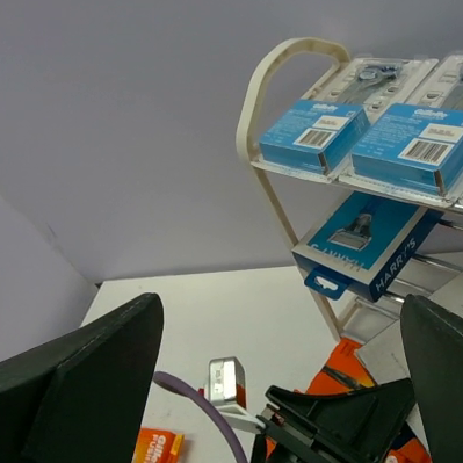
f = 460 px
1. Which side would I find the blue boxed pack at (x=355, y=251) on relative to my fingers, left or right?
Right
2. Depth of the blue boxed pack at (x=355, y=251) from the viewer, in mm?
501mm
